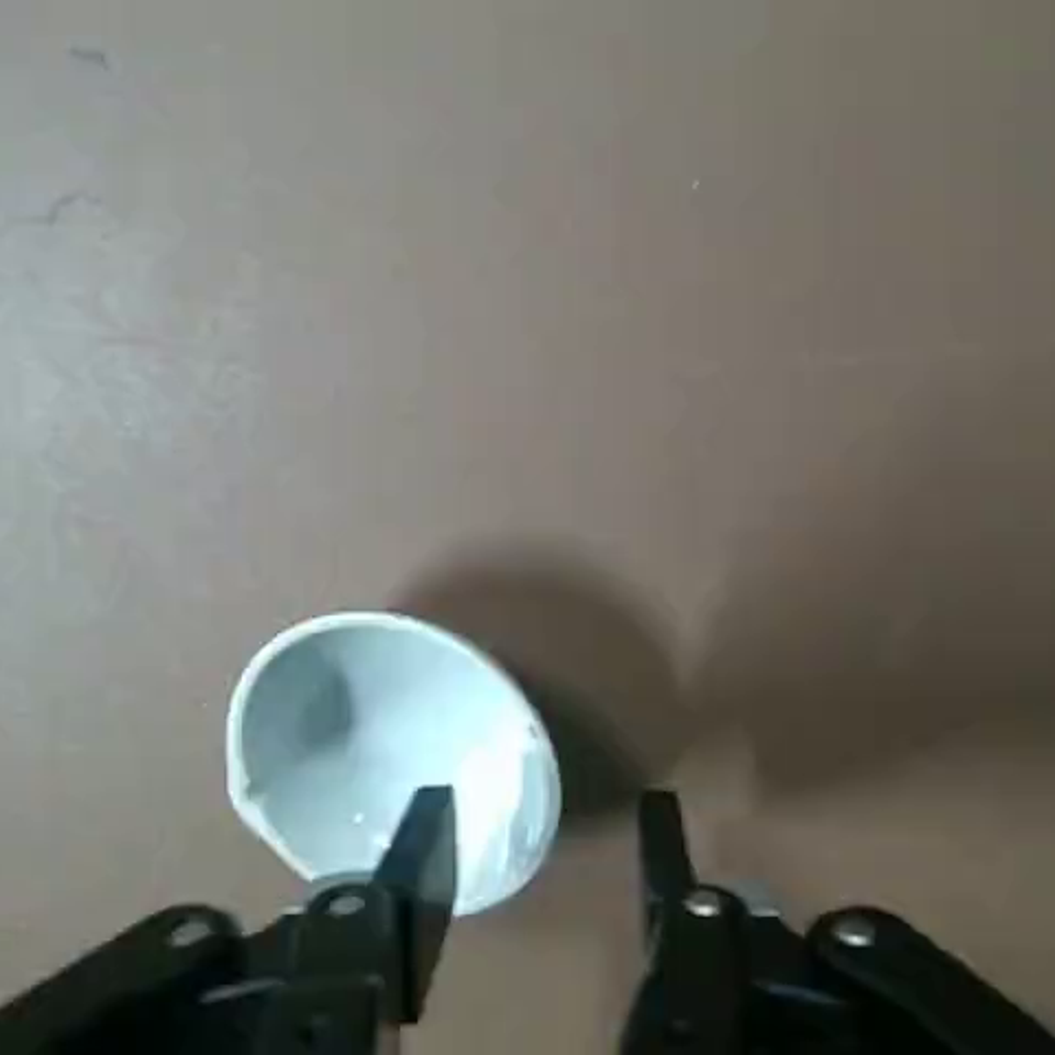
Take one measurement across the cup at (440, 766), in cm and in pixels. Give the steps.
True size ≈ 6.6 cm
Endpoints: (226, 719), (559, 793)
Size in pixels = √((559 - 226)² + (793 - 719)²) = 341 px
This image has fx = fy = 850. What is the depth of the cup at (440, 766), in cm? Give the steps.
Distance = focal length · true size / size in pixels = 850 · 6.6 / 341 = 16.5 cm
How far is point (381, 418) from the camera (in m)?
0.16
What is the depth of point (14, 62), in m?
0.15
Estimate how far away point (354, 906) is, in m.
0.11
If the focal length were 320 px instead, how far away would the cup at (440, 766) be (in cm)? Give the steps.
Distance = focal length · true size / size in pixels = 320 · 6.6 / 341 = 6.2 cm
